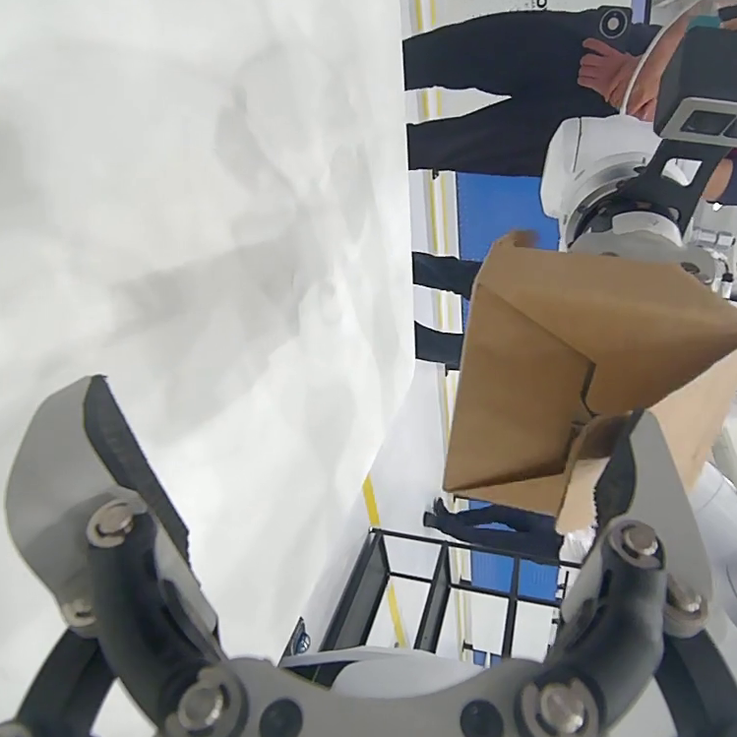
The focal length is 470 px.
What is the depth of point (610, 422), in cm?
14.7
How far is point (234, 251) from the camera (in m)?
0.30
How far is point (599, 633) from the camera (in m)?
0.07
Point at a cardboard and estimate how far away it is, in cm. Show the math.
Position in the image: (571, 340)
Edges: (461, 370), (725, 415)
Span in pixels = √((725 − 461)² + (415 − 370)²) = 268 px
Physical span ≈ 8.6 cm
Depth = focal length × physical span ÷ span in pixels = 470 × 8.6 ÷ 268 = 15.1 cm
